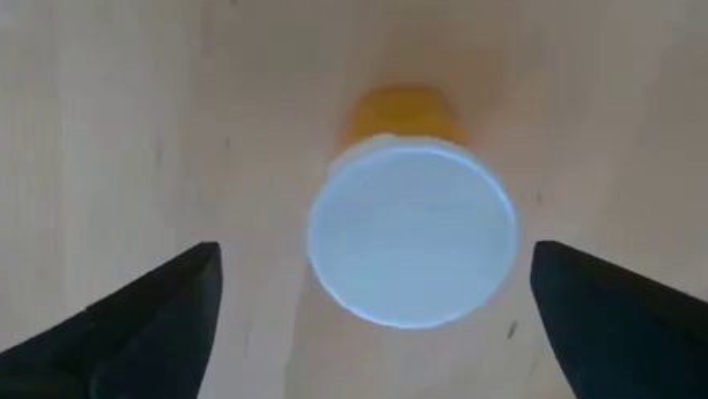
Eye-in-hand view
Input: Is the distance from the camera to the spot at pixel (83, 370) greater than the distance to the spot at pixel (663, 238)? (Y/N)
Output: N
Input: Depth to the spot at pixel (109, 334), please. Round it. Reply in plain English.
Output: About 0.07 m.
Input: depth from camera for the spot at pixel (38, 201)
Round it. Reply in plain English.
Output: The depth is 0.19 m.
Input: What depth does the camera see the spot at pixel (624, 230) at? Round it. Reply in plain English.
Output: Estimated at 0.19 m.
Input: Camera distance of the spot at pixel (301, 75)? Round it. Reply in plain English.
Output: Maybe 0.17 m.
